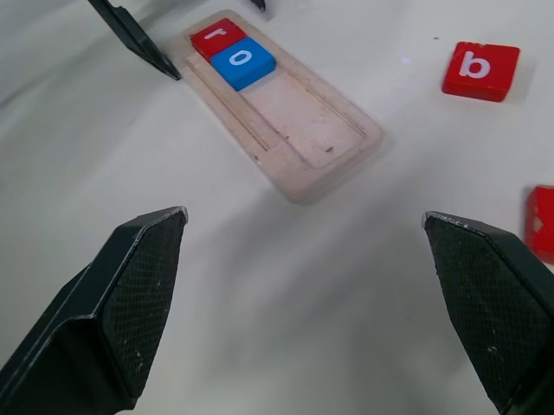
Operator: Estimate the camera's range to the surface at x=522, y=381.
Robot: 6.1 centimetres
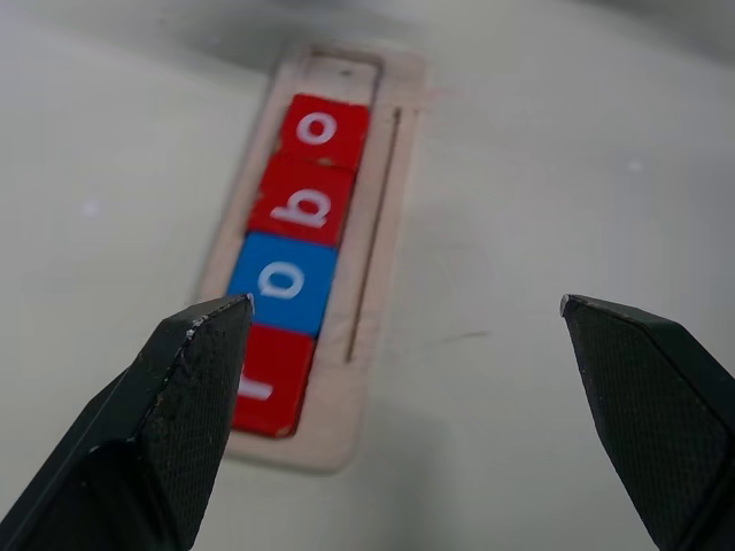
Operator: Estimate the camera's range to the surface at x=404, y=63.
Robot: 19.8 centimetres
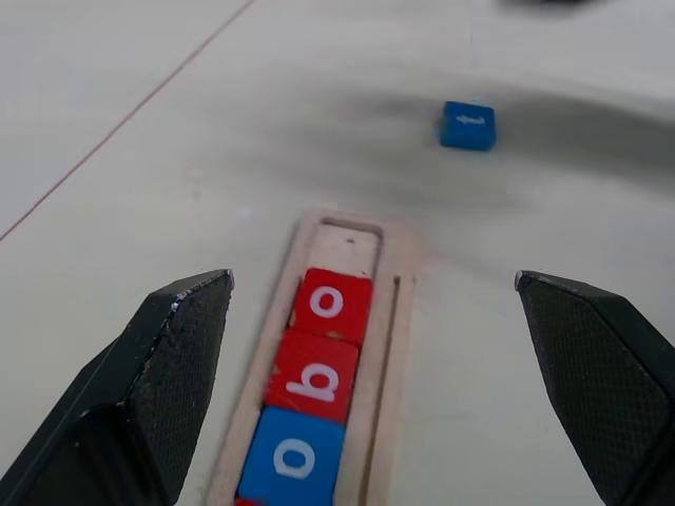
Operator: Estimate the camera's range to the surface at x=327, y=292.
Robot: 18.0 centimetres
